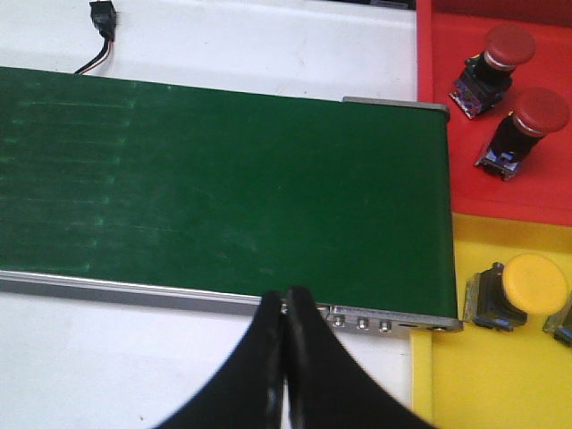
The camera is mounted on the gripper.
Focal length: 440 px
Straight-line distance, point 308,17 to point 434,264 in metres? The distance is about 0.292 meters.
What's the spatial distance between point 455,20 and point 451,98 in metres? My estimate is 0.099 meters.
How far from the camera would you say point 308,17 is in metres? Estimated at 0.448 meters.
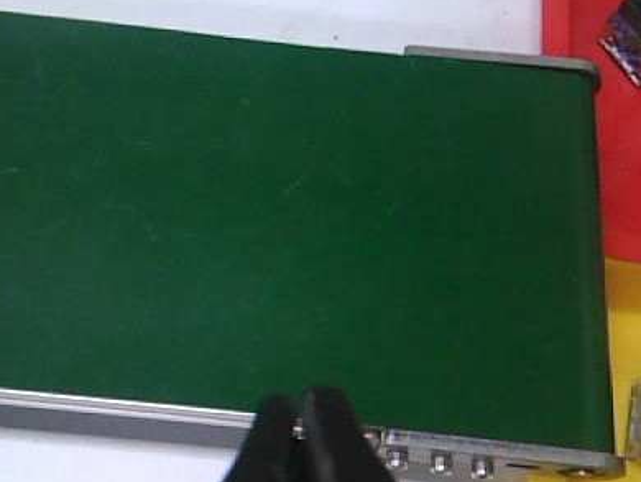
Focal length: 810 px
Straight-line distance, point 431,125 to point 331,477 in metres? The distance is about 0.239 meters.
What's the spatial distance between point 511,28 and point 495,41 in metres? My estimate is 0.012 meters.
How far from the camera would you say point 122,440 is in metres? Estimated at 0.327 meters.
